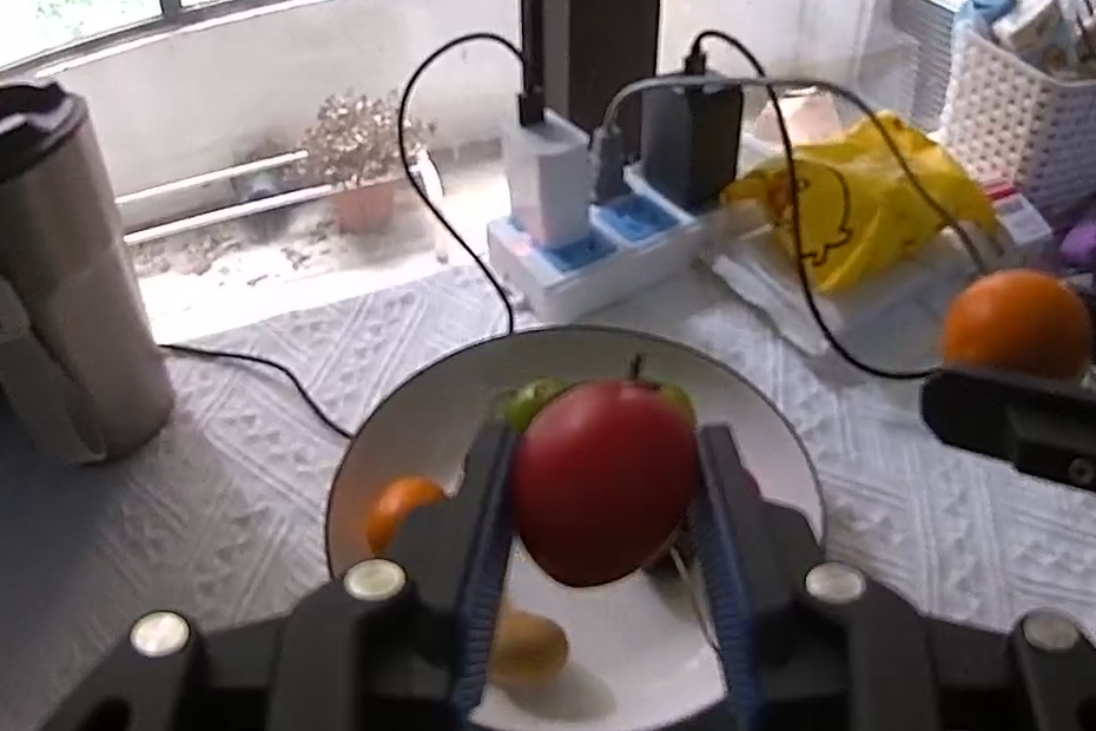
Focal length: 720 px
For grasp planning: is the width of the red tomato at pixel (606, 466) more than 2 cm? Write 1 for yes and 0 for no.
1
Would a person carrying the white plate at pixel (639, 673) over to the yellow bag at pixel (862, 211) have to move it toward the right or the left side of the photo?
right
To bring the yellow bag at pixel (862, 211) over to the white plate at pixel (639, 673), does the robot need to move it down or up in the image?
down
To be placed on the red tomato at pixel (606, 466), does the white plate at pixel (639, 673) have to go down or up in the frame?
up
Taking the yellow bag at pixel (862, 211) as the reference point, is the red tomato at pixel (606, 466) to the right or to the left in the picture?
left
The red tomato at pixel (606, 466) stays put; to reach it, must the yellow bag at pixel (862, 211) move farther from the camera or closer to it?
closer
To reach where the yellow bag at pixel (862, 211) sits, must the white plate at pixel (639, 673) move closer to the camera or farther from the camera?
farther
